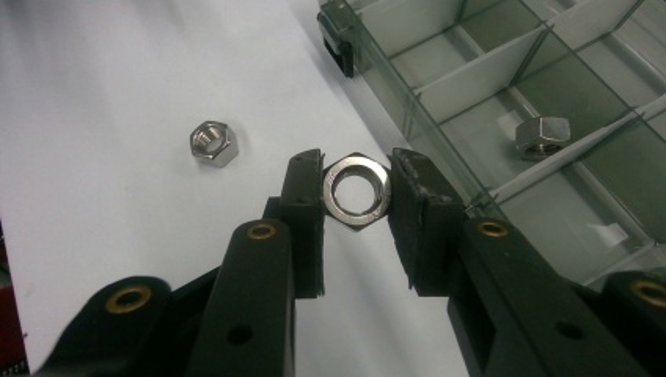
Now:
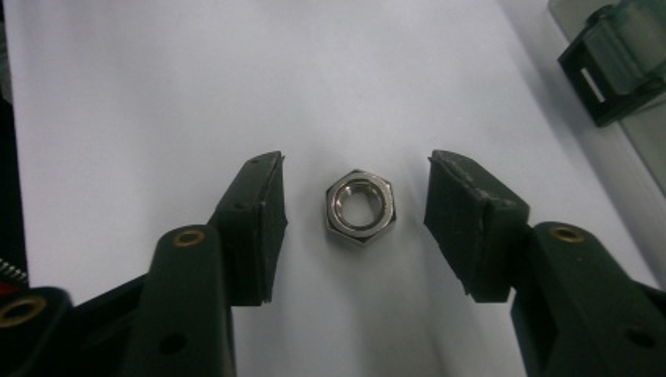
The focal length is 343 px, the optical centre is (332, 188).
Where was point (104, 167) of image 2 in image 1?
[50, 153]
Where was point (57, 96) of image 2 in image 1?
[13, 114]
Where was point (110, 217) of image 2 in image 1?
[57, 183]
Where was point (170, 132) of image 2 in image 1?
[95, 124]
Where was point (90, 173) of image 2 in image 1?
[40, 158]
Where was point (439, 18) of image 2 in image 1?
[261, 31]
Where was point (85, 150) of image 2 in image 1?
[36, 144]
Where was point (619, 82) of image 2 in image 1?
[335, 48]
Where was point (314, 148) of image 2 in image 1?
[188, 118]
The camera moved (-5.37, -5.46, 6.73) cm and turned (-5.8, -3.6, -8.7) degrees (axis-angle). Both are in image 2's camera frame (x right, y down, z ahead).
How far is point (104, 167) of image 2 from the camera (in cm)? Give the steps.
Match in image 1: (50, 153)
Lens distortion: small
Without the rotation = (50, 153) rotated by (5.8, 3.6, 8.7) degrees = (90, 80)
Shift in y = 80 - 167 = -87 px
Pixels from centre = 80 - 188 = -108 px
Depth = (focal length * move down - pixels from centre * move ahead) / shift = (343 * (-5.46) - (-108) * 6.73) / (-87) = (-1872.78 - (-726.84)) / (-87) = -1145.94 / (-87) = 13.2 cm
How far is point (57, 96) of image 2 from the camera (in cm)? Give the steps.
Match in image 1: (13, 114)
Lens distortion: small
Without the rotation = (13, 114) rotated by (5.8, 3.6, 8.7) degrees = (58, 36)
Shift in y = 36 - 96 = -60 px
Pixels from centre = 36 - 188 = -152 px
Depth = (focal length * move down - pixels from centre * move ahead) / shift = (343 * (-5.46) - (-152) * 6.73) / (-60) = (-1872.78 - (-1022.96)) / (-60) = -849.82 / (-60) = 14.2 cm
